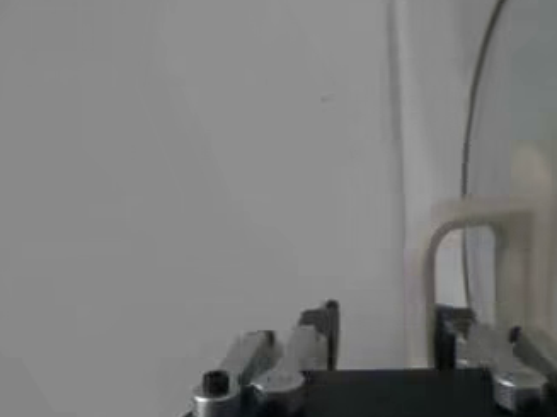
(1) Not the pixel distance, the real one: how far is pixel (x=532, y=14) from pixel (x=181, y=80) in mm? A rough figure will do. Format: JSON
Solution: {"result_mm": 361}
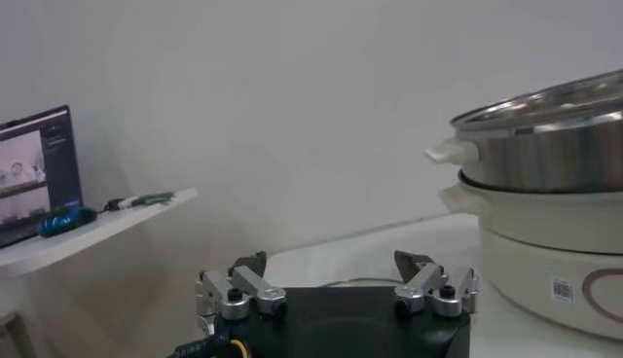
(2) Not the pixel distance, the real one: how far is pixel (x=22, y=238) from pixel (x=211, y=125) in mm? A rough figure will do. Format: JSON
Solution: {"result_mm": 416}
